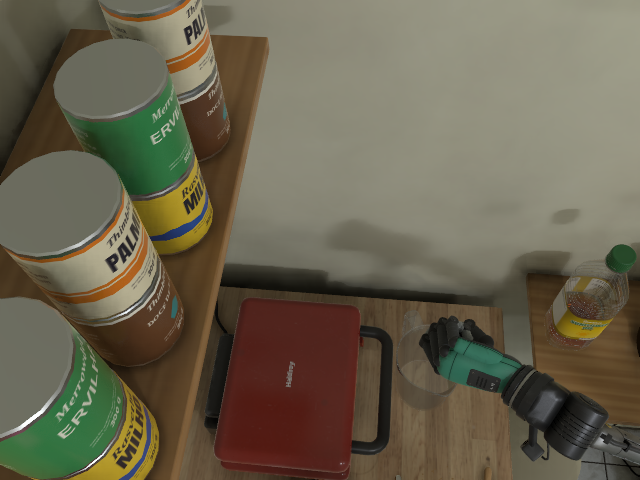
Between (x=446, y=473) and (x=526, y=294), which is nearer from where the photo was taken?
(x=446, y=473)

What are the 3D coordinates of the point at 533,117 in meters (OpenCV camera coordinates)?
(0.294, -0.169, 0.846)

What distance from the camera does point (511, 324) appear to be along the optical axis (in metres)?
1.400

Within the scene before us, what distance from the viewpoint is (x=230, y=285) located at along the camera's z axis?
137.7 centimetres

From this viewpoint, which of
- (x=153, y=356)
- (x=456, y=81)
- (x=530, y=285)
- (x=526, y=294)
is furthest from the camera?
(x=526, y=294)

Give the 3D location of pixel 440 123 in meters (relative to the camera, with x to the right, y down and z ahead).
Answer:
(0.172, -0.166, 0.874)

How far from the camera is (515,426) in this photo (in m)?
1.640

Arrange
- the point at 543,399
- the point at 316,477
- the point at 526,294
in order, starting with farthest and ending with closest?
the point at 526,294, the point at 316,477, the point at 543,399

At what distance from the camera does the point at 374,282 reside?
1.296m

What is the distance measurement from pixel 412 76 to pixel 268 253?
54.4cm

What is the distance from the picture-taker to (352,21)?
29.19 inches

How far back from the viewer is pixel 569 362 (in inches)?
43.12

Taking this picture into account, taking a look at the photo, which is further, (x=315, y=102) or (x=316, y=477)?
(x=316, y=477)

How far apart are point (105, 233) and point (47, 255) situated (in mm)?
31

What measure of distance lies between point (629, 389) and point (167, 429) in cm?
91.4

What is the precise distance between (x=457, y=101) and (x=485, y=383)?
1.237 ft

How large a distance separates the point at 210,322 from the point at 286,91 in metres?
0.456

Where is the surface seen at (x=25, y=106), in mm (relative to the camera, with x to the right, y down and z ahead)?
(-293, -133, 609)

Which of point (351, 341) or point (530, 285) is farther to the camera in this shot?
point (530, 285)

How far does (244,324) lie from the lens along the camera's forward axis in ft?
3.663

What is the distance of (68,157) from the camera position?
35.2 cm

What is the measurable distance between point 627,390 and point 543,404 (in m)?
0.416

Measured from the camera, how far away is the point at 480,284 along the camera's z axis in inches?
49.50
